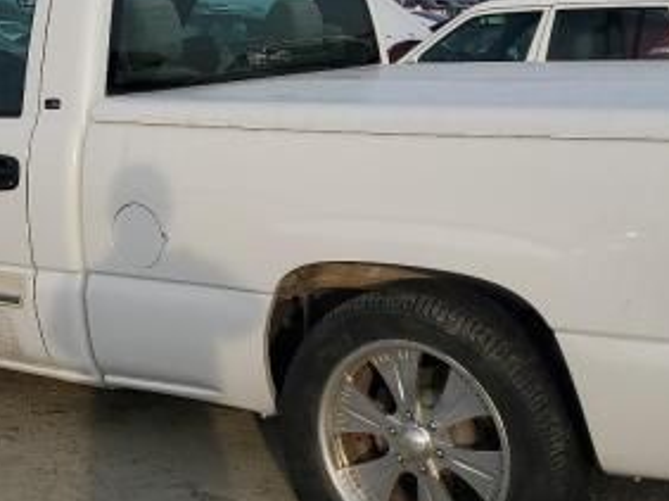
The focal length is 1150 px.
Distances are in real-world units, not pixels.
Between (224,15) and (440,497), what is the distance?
6.32 ft

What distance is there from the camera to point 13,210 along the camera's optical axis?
11.9ft

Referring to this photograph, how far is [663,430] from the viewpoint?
2.76 metres

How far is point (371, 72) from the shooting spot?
14.3 feet

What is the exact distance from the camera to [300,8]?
181 inches

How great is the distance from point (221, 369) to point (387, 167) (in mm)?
857

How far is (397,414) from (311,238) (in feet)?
1.86

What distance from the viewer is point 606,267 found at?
269 centimetres

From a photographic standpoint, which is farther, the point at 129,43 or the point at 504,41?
the point at 504,41

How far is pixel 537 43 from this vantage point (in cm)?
791

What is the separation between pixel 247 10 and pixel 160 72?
0.67 meters

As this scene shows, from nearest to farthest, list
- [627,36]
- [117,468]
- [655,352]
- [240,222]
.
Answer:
[655,352] < [240,222] < [117,468] < [627,36]

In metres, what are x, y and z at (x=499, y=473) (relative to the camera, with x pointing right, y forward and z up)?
(0.44, 3.08, -0.60)

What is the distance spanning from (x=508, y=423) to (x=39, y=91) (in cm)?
178

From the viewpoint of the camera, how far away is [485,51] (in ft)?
27.0

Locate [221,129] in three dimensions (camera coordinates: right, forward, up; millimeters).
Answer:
(-314, 3194, 337)

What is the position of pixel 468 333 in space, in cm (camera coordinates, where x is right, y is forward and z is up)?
(34, 293, -21)

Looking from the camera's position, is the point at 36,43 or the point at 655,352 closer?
the point at 655,352

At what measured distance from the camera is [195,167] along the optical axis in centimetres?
324

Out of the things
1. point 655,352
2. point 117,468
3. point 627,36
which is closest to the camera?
point 655,352

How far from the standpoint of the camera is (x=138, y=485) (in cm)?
386

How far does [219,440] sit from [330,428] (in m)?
1.03
